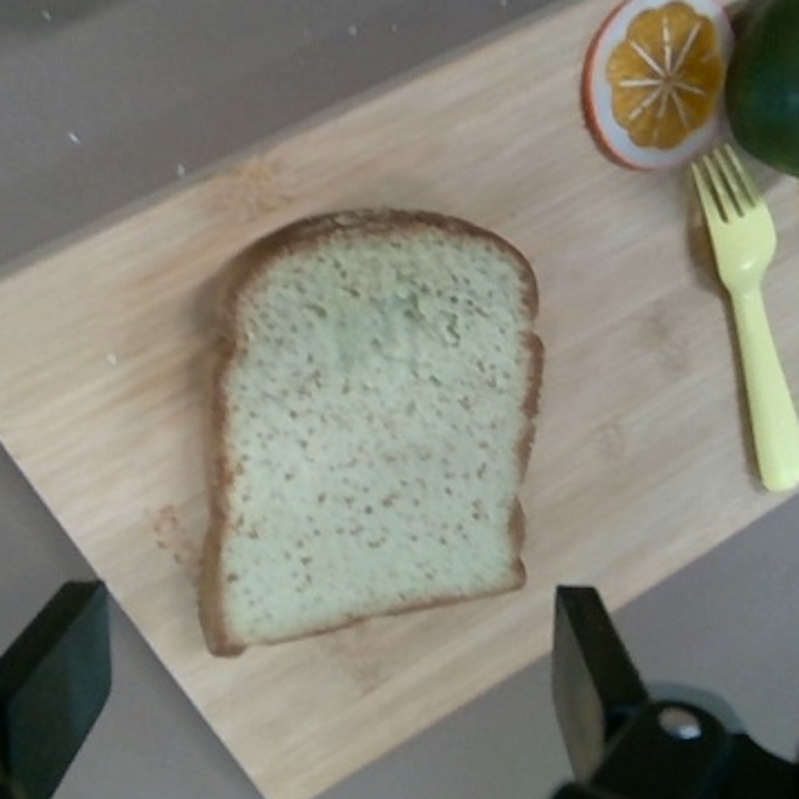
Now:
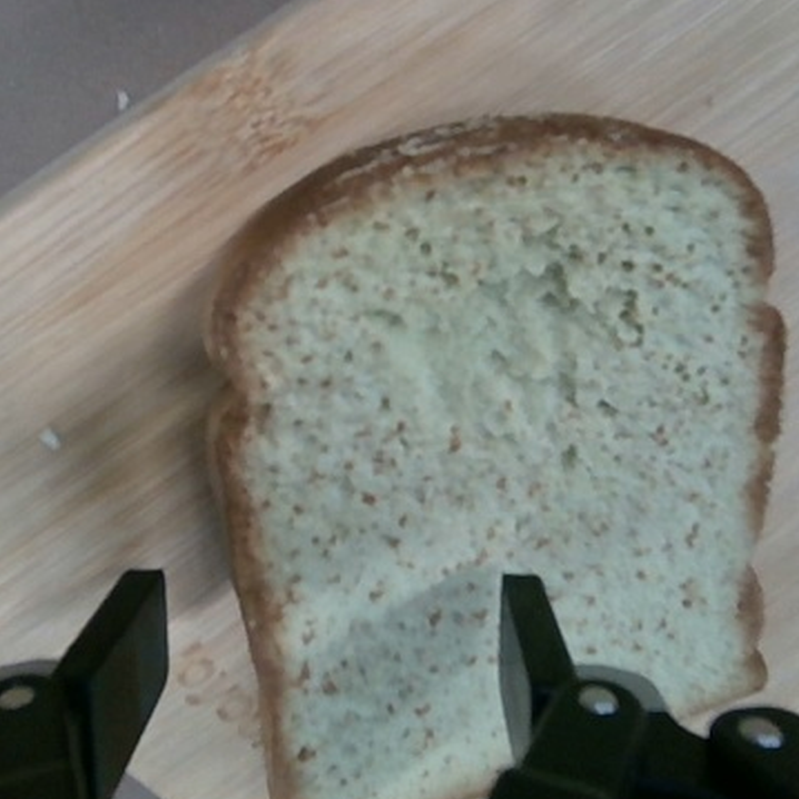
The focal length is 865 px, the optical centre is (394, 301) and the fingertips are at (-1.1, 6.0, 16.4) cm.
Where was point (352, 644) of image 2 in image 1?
[271, 506]
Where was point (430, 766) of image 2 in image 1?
[306, 602]
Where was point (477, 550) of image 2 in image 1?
[351, 457]
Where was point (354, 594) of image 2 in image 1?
[276, 473]
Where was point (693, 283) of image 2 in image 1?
[490, 315]
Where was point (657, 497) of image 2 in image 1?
[461, 441]
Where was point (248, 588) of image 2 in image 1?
[215, 459]
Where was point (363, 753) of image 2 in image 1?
[267, 584]
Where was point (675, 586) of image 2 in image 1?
[469, 503]
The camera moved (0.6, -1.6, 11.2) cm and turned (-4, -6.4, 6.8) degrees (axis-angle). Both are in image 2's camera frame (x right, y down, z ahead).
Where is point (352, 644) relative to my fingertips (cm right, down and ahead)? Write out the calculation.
Same point in image 1: (271, 506)
Lens distortion: small
Corrected for the turn = (271, 506) rotated by (4, 6.4, -6.8) degrees = (390, 449)
Disparity in y = 449 - 644 = -195 px
Pixels from centre = 449 - 301 = 148 px
Depth = (focal length * move down - pixels from centre * move ahead) / disparity = (865 * (-1.6) - 148 * 11.2) / (-195) = (-1384 - 1657.6) / (-195) = -3041.6 / (-195) = 15.6 cm
Right of the camera = (x - centre x) * depth / focal length = (352 - 394) * 15.6 / 865 = -0.8 cm
Down from the camera = (y - centre y) * depth / focal length = (644 - 301) * 15.6 / 865 = 6.2 cm
Offset = (right, down, depth) - fingertips = (-0.8, 6.2, 15.6) - (-1.1, 6.0, 16.4) = (0.3, 0.2, -0.8) cm
Between the fingers? yes
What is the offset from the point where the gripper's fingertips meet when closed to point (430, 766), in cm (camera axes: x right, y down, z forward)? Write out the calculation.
Same point in image 1: (306, 602)
Lens distortion: small
Corrected for the turn = (306, 602) rotated by (4, 6.4, -6.8) degrees = (435, 538)
Disparity in y = 538 - 766 = -228 px
Pixels from centre = 538 - 301 = 237 px
Depth = (focal length * move down - pixels from centre * move ahead) / disparity = (865 * (-1.6) - 237 * 11.2) / (-228) = (-1384 - 2654.4) / (-228) = -4038.4 / (-228) = 17.7 cm
Right of the camera = (x - centre x) * depth / focal length = (430 - 394) * 17.7 / 865 = 0.7 cm
Down from the camera = (y - centre y) * depth / focal length = (766 - 301) * 17.7 / 865 = 9.5 cm
Offset = (right, down, depth) - fingertips = (0.7, 9.5, 17.7) - (-1.1, 6.0, 16.4) = (1.8, 3.5, 1.3) cm
Between the fingers? no
